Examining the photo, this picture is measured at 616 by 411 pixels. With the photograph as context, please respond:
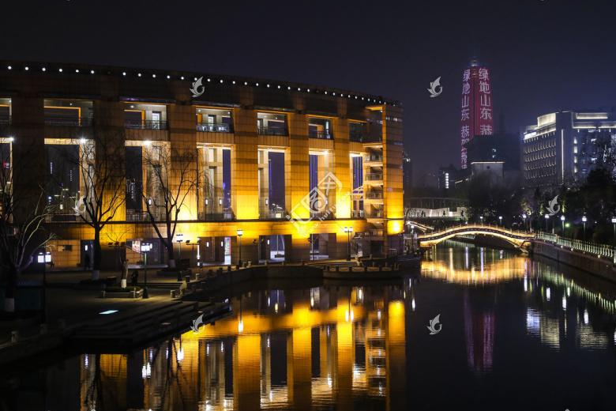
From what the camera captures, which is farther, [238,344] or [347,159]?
[347,159]

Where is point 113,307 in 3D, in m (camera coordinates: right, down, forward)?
(-9.92, 5.17, 32.41)

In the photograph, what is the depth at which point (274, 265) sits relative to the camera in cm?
5290

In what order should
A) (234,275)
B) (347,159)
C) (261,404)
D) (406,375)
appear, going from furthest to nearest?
1. (347,159)
2. (234,275)
3. (406,375)
4. (261,404)

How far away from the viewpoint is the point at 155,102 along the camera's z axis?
52.3 metres

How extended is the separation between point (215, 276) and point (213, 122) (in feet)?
55.0

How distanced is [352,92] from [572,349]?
4053 cm

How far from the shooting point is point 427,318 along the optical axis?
116 ft

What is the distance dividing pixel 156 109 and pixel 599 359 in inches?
1593

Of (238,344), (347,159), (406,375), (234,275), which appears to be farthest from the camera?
(347,159)

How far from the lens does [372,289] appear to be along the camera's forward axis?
156ft

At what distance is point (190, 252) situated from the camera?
5444 centimetres

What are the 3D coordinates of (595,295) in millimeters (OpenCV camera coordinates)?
(19913, 6217, 43589)

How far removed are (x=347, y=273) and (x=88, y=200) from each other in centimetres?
2106

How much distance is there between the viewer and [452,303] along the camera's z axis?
135ft

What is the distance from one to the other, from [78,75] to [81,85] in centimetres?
85

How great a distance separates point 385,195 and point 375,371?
4261 centimetres

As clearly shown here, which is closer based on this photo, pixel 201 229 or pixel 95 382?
pixel 95 382

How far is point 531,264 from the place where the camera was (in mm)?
68960

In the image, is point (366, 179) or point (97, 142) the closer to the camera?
point (97, 142)

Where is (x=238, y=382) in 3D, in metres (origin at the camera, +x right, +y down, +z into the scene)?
(-2.37, 6.04, 21.70)

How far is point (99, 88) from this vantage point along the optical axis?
166 feet

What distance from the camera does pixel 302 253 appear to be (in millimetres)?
58613
